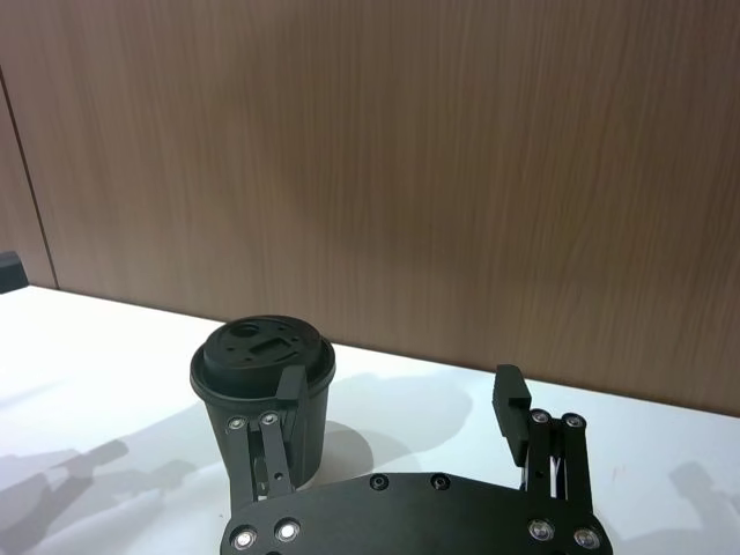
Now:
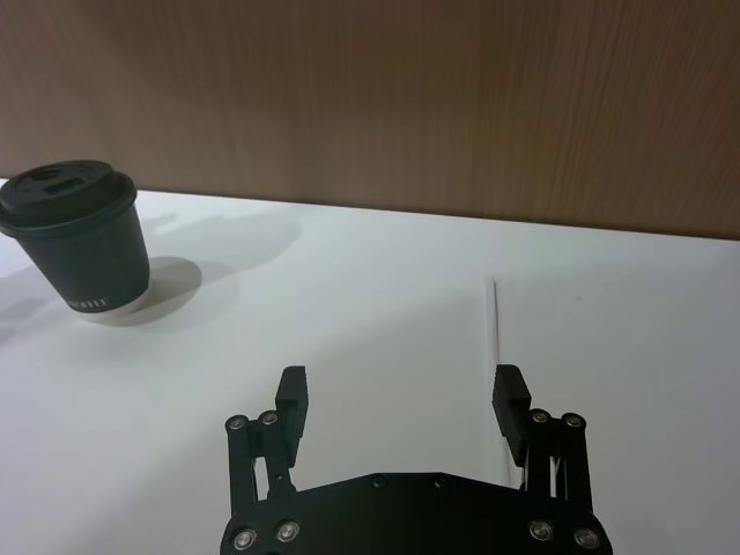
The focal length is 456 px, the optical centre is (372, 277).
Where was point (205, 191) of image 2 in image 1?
[351, 342]
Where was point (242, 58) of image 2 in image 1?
[430, 218]
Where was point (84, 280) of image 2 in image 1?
hidden
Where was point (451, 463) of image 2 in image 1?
out of view
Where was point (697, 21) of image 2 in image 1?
out of view
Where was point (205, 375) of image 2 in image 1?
out of view
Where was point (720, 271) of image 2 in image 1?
out of view
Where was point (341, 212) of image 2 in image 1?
hidden
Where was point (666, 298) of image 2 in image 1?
out of view
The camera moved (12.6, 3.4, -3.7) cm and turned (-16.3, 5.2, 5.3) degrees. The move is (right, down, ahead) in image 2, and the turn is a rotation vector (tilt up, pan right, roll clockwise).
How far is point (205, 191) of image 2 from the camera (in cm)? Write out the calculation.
Same point in image 1: (351, 342)
Lens distortion: small
Without the rotation = (351, 342) rotated by (16.3, -5.2, -5.3) degrees = (309, 215)
Disparity in x = 309 - 205 = 104 px
Pixels from centre = 309 - 372 = -63 px
Depth = (focal length · move right - pixels from centre · move ahead) / disparity = (456 · 12.6 - (-63) · (-3.7)) / 104 = (5745.6 - 233.1) / 104 = 5512.5 / 104 = 53.0 cm
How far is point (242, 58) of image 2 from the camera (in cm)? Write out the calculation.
Same point in image 1: (430, 218)
Lens distortion: small
Without the rotation = (430, 218) rotated by (16.3, -5.2, -5.3) degrees = (379, 74)
Disparity in x = 379 - 242 = 137 px
Pixels from centre = 379 - 372 = 7 px
Depth = (focal length · move right - pixels from centre · move ahead) / disparity = (456 · 12.6 - 7 · (-3.7)) / 137 = (5745.6 - (-25.9)) / 137 = 5771.5 / 137 = 42.1 cm
